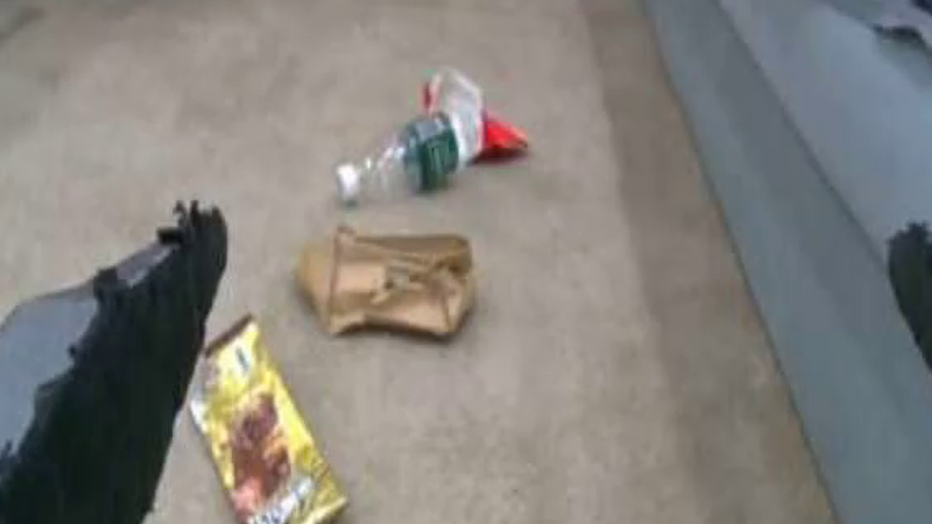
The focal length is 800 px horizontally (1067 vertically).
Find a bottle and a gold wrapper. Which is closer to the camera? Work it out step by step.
Bottle: pixel (436, 143), depth: about 98.0 cm
Gold wrapper: pixel (288, 500), depth: about 60.5 cm
Depths: 60.5 < 98.0
Closer: gold wrapper
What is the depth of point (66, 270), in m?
0.822
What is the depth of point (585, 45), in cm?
145.6
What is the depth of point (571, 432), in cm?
70.9
